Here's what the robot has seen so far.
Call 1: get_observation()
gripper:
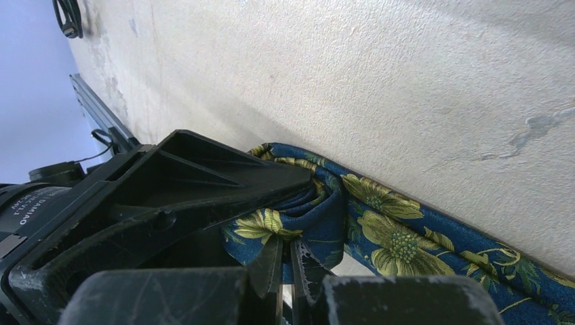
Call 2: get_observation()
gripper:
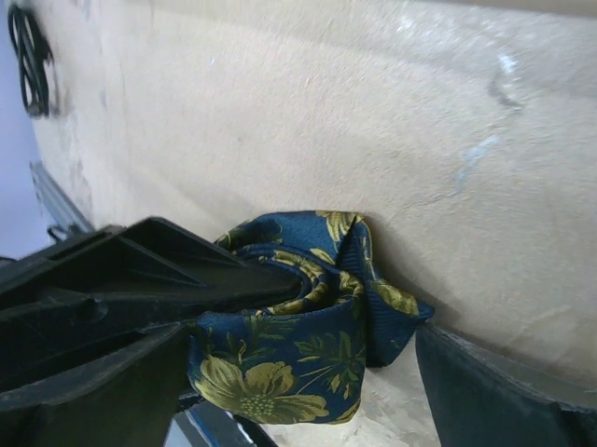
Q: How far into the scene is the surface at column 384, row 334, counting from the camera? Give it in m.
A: 0.157
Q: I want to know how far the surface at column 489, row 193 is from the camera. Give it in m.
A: 0.123
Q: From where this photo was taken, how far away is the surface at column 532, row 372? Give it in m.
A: 0.119
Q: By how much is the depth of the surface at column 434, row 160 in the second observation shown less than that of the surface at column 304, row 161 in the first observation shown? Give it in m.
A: 0.035
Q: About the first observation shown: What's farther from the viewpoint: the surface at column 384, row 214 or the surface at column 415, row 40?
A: surface at column 384, row 214
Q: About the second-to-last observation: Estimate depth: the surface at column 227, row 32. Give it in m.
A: 0.188
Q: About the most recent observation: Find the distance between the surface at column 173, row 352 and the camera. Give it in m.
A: 0.126
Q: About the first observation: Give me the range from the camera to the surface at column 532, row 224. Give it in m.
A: 0.103
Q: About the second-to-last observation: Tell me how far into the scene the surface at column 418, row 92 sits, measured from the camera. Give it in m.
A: 0.115
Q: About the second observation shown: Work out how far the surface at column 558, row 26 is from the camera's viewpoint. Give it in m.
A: 0.099
